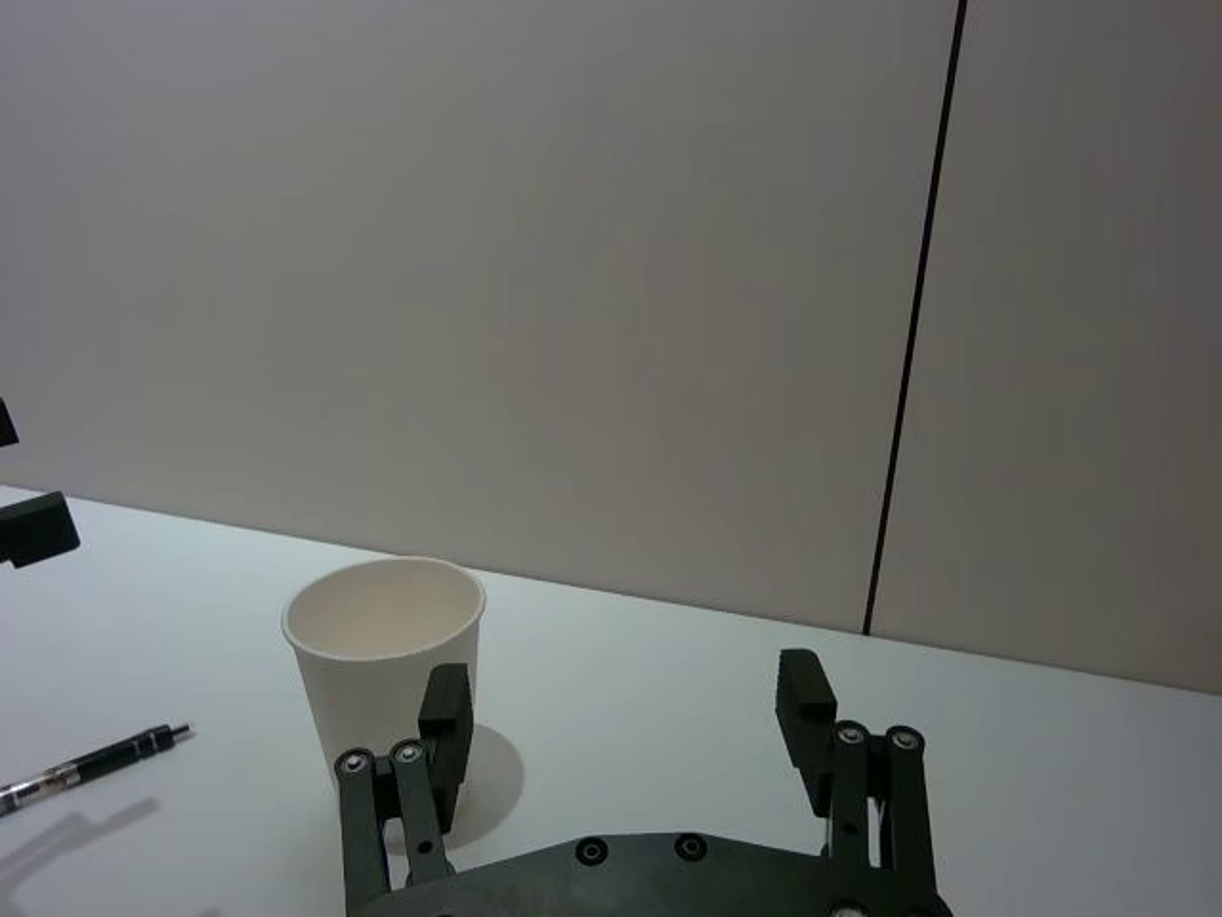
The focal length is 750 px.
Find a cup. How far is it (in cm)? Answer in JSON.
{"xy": [384, 661], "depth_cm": 30.7}
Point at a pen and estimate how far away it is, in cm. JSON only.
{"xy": [86, 768], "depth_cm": 38.9}
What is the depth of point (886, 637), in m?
0.539
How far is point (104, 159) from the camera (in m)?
0.581
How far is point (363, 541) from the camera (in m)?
0.642
